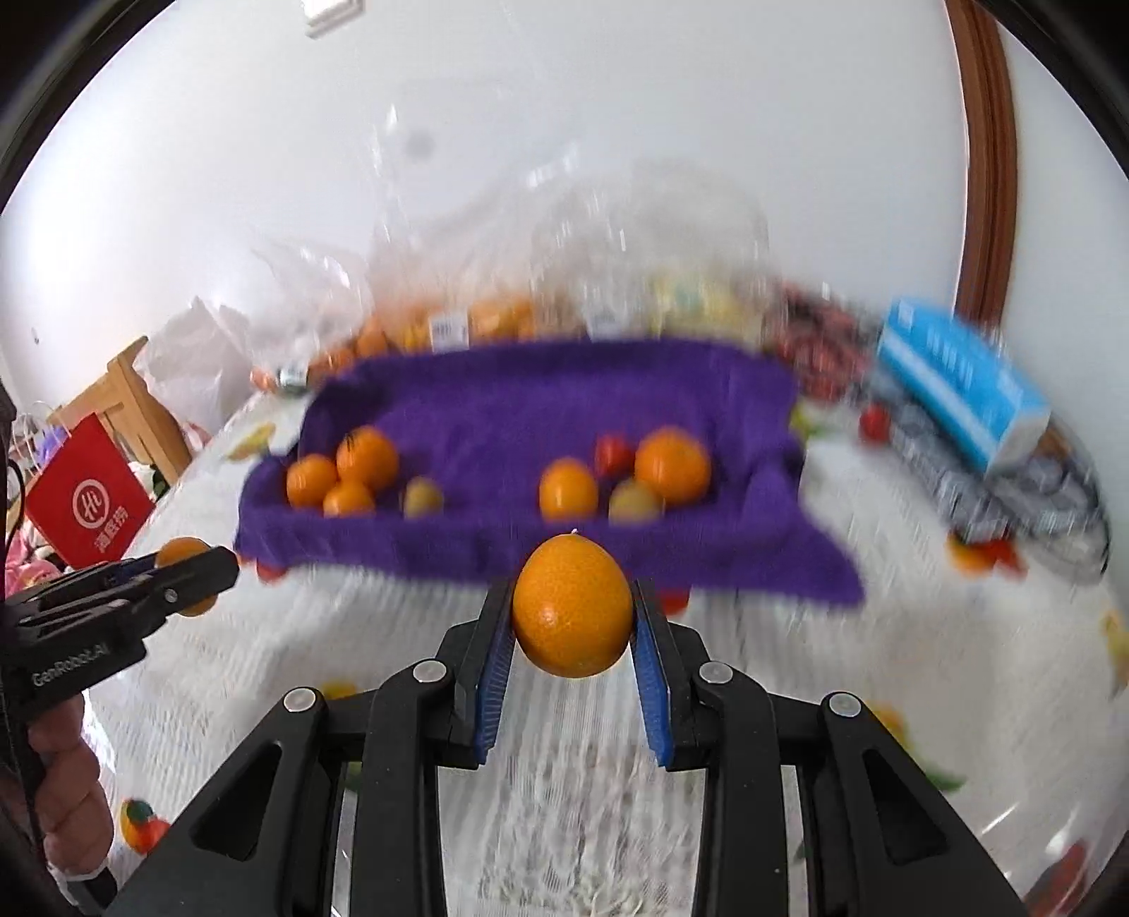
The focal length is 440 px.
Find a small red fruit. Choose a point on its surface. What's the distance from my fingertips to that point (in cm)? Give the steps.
Where the fingertips would meet: at (576, 599), depth ≈ 12.9 cm
Small red fruit: at (613, 450), depth ≈ 25.2 cm
Ahead = object depth - fingertip depth = 25.2 - 12.9 = 12.3 cm
Right of the fingertips ≈ 2.3 cm
Down from the fingertips ≈ -5.4 cm
Total distance = √(ahead² + right² + down²) = √(12.3² + 2.3² + (-5.4)²) = 13.6 cm
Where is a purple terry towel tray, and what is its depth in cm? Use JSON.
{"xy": [480, 422], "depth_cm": 32.8}
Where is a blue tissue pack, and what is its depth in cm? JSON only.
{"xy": [919, 326], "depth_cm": 25.0}
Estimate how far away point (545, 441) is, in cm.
29.9
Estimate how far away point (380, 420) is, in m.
0.352
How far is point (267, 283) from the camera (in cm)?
51.3
